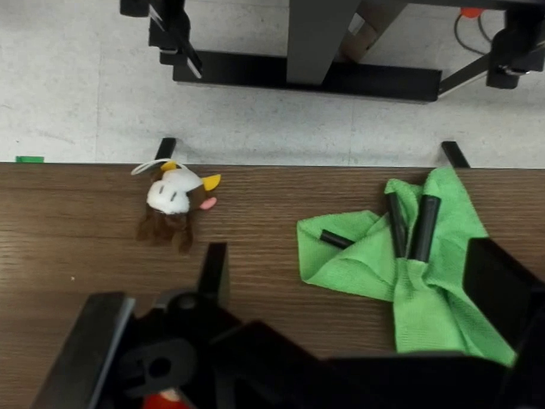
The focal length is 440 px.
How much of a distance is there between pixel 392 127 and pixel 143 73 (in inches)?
25.35

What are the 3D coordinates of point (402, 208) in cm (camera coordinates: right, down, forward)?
(10.4, 0.3, 34.8)

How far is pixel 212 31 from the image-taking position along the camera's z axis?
1095 mm

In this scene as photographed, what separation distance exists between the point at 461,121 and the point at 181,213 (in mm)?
995

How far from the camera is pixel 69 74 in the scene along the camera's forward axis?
1.08 metres

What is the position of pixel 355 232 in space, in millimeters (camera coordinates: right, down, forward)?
(67, 23, 355)

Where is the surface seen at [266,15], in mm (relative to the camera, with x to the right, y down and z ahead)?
(-15, -469, 1092)

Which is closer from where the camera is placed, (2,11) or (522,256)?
(522,256)

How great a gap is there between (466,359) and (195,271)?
294mm

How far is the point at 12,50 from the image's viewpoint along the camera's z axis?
3.529ft

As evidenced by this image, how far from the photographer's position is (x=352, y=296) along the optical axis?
1.198 feet

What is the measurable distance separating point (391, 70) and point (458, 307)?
852 mm

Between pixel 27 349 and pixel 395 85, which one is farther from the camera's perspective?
pixel 395 85

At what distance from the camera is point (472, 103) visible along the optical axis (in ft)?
3.70

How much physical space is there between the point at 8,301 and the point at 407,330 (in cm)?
33.8

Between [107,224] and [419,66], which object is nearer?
[107,224]

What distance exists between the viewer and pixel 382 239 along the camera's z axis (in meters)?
0.35

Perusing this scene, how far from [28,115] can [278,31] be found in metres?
0.65

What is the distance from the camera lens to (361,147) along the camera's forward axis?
1129 millimetres

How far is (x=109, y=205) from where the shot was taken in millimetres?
368

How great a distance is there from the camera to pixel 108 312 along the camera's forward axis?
0.347 ft
